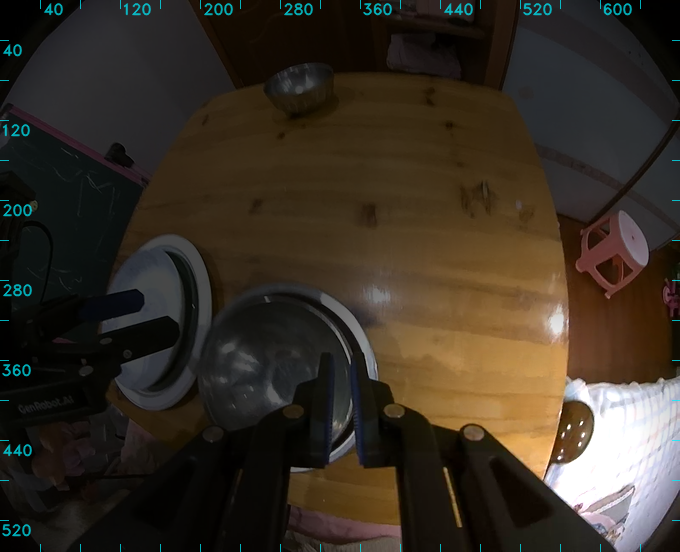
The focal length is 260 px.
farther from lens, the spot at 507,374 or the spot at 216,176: The spot at 216,176
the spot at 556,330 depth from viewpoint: 7.9 inches
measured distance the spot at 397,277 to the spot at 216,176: 11.8 inches
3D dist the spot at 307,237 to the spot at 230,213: 4.6 inches
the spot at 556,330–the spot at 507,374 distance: 3.0 inches
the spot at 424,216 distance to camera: 10.1 inches
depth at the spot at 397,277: 9.6 inches
